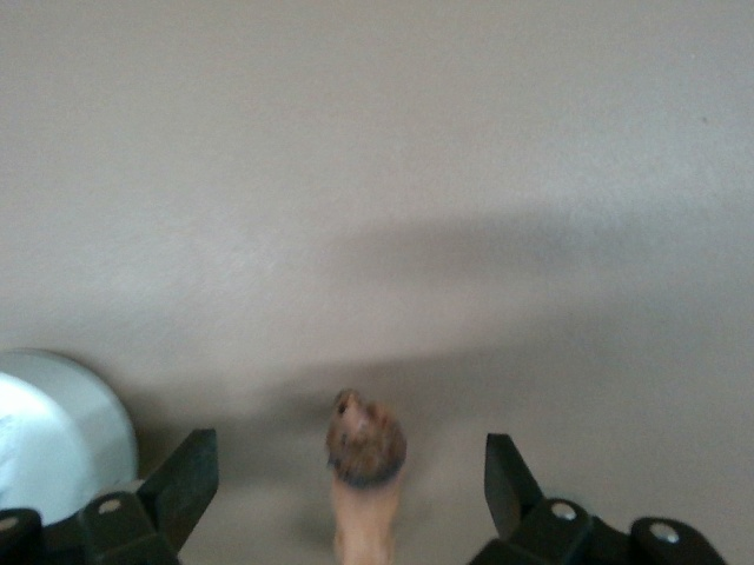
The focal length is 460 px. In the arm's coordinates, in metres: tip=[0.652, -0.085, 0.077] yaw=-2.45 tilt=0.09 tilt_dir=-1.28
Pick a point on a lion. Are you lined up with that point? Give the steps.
Lion: at (366, 441)
Going straight down, the gripper lands at: (353, 442)
Gap right in the image ≈ 0.005 m
Gap up in the image ≈ 0.000 m
Image right, in the arm's axes = (cos(yaw), sin(yaw)) = (cos(-2.45), sin(-2.45)) = (-0.770, -0.638)
Image up, in the arm's axes = (-sin(yaw), cos(yaw)) = (0.638, -0.770)
Move = gap right × image right + gap up × image up = 0.005 × (-0.770, -0.638) + 0.000 × (0.638, -0.770) = (-0.004, -0.003) m
Goal = tip + move = (0.652, -0.085) + (-0.004, -0.003) = (0.648, -0.088) m
Length of the move = √((-0.004)² + (-0.003)²) = 0.005 m
Lined up (within 0.02 m)? 0.005 < 0.02, so yes
